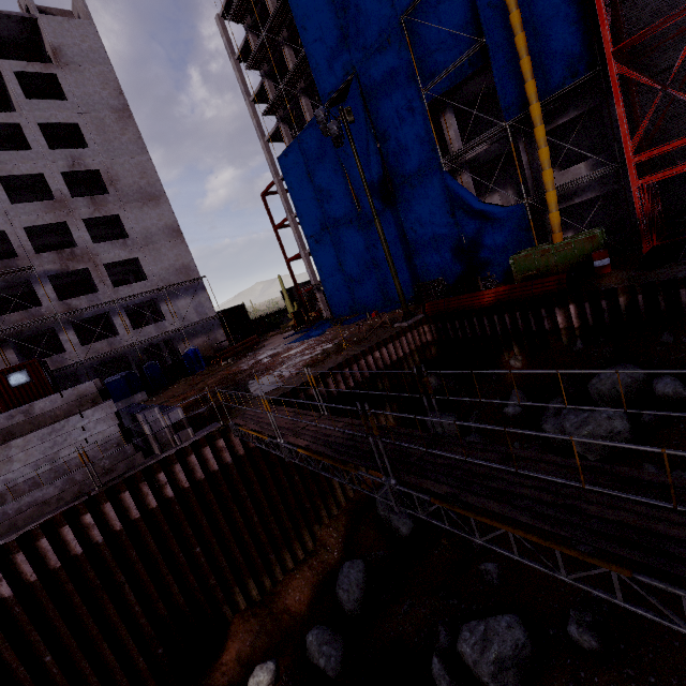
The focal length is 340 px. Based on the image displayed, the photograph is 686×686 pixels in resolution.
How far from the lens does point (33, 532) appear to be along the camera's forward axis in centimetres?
898

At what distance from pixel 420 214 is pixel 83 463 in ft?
72.0

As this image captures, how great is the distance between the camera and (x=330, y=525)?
1403 centimetres

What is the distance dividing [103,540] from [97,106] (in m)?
37.1

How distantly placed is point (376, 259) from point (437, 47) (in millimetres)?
13158

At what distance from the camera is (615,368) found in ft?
34.5

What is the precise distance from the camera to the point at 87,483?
1022 centimetres

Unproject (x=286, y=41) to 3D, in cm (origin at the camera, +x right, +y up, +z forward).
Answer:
(-471, 2526, 2872)

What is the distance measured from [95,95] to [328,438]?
3973 cm

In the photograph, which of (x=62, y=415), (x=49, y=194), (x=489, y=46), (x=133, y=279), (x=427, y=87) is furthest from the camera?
(x=133, y=279)

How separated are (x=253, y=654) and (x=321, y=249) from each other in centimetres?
2844

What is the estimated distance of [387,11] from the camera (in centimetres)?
1975

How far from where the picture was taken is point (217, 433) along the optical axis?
38.8ft

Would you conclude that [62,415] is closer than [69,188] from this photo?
Yes

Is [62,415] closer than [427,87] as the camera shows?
Yes

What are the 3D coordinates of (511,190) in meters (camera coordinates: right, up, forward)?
(11.71, 10.60, 23.80)

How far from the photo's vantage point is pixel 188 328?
33.8 meters

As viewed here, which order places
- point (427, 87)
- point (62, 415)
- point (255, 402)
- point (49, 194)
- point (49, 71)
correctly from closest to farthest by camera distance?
point (62, 415), point (255, 402), point (427, 87), point (49, 71), point (49, 194)

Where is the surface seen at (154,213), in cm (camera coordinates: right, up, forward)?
(-1798, 1234, 3278)

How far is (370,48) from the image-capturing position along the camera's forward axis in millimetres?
21359

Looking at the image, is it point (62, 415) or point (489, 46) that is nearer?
point (62, 415)

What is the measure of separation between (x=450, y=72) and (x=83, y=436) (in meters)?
24.1

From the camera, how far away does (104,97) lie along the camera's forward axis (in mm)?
31016
